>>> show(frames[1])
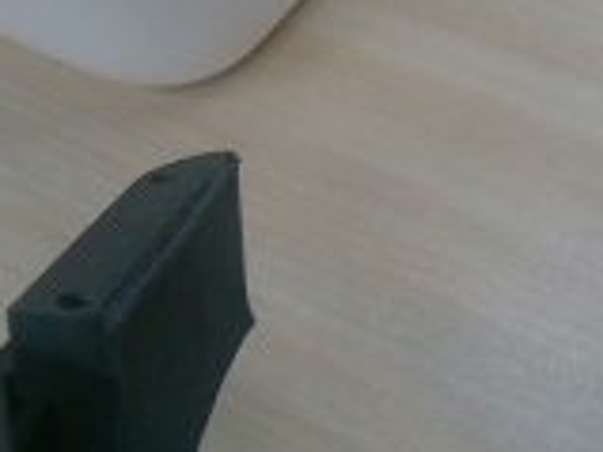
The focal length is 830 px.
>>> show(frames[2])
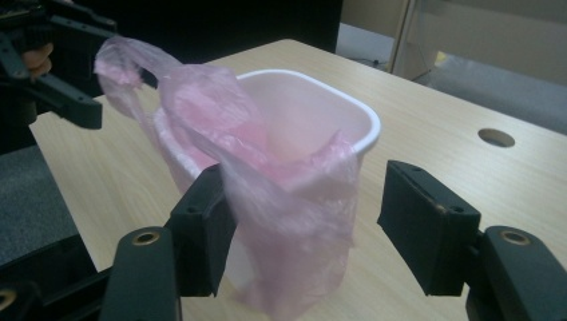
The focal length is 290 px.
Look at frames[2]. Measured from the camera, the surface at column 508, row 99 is 192 centimeters away.
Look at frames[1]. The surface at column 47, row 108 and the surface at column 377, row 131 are 7 centimeters apart.
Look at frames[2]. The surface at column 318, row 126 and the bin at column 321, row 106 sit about 2 centimeters from each other.
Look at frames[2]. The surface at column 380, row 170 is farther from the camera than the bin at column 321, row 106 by 15 centimeters.
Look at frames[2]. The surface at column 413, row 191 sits 8 centimeters from the camera.
